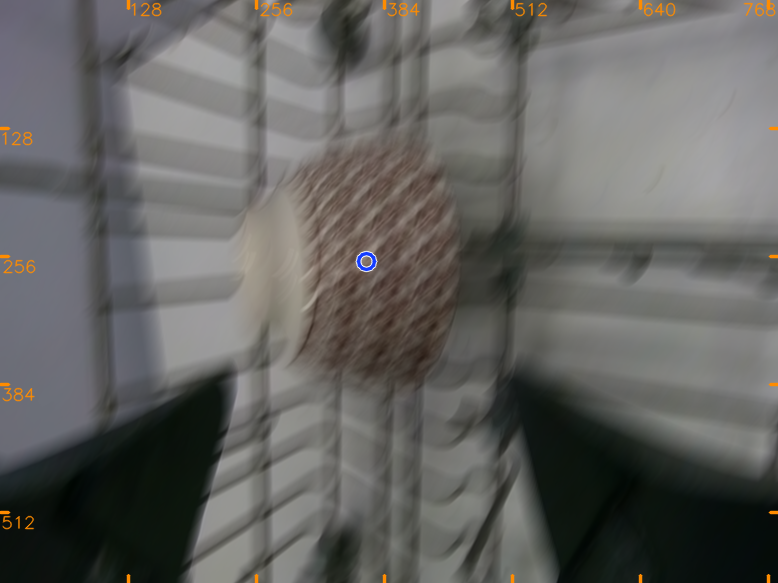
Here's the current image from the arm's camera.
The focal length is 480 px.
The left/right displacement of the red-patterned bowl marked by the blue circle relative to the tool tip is 0.2 centimetres to the left.
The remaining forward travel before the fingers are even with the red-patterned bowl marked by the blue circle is 3.8 centimetres.
